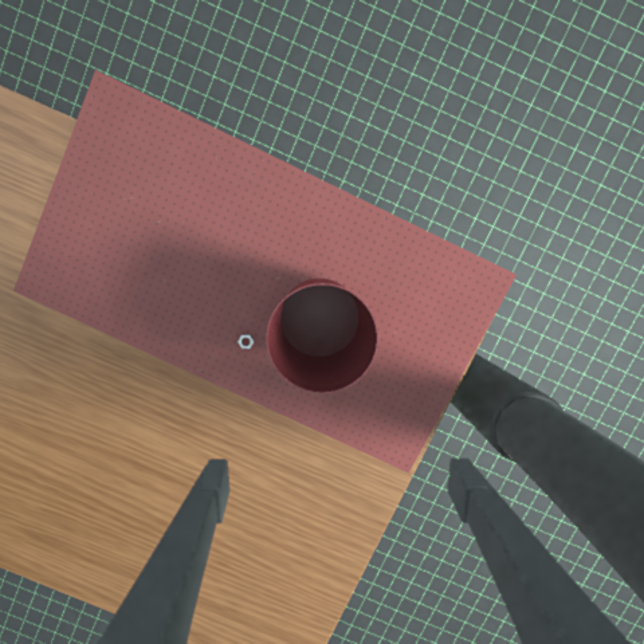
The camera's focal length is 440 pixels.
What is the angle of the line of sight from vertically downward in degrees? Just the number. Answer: 8
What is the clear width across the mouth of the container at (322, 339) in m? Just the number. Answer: 0.10
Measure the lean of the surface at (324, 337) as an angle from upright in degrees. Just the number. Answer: 90
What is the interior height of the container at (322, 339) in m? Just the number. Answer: 0.14
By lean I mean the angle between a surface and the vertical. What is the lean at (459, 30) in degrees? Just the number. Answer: 90
